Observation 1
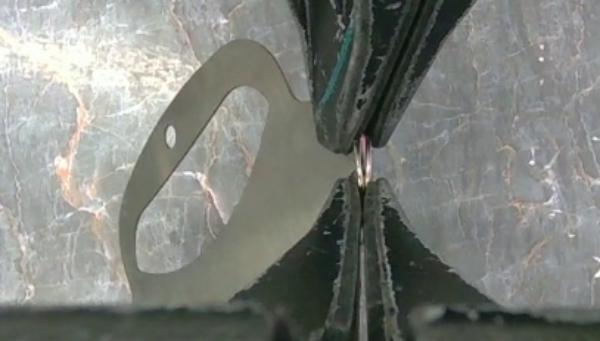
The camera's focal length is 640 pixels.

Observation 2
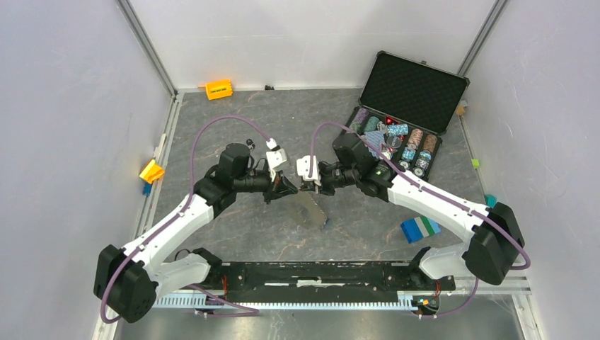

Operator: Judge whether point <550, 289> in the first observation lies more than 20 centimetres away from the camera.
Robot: Yes
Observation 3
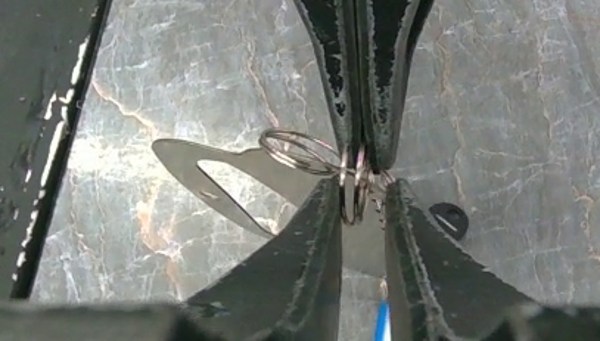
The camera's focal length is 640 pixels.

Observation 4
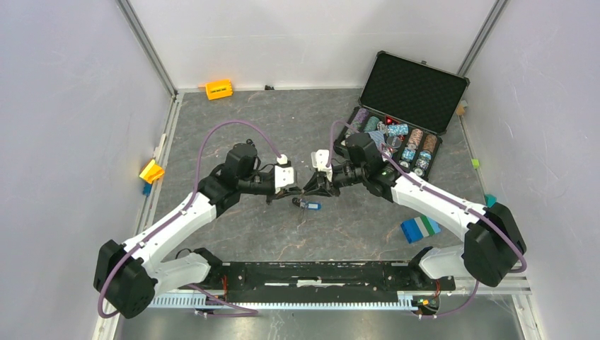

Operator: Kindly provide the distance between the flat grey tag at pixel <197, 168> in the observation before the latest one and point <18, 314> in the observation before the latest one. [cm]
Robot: 30.3
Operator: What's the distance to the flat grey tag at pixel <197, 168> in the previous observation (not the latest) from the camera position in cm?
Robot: 33.7
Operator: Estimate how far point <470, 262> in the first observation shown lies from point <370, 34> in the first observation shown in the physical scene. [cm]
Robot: 24.5
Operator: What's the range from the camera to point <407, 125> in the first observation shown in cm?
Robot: 34.0
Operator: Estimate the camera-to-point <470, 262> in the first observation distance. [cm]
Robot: 33.6
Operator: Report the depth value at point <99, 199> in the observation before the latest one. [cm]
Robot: 33.6
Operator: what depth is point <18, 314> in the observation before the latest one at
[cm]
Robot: 3.7
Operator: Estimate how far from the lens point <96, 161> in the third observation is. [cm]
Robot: 34.1
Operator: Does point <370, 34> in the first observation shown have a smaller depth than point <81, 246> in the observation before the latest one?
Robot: Yes
